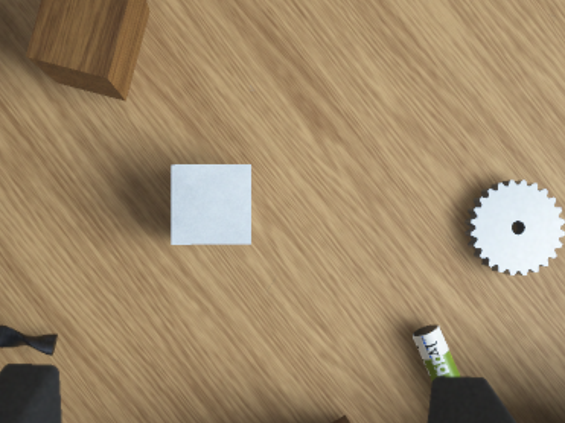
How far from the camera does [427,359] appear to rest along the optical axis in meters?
0.32

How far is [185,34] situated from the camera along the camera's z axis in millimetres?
319

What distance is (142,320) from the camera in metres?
0.31

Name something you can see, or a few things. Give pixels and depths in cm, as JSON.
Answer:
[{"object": "block", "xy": [89, 25], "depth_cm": 26.4}, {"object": "gear", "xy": [529, 222], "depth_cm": 32.5}, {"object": "battery", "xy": [434, 352], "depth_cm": 31.3}, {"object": "cube", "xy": [210, 204], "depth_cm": 28.2}]

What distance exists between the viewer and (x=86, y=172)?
312mm

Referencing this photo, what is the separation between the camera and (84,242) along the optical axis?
1.023 feet
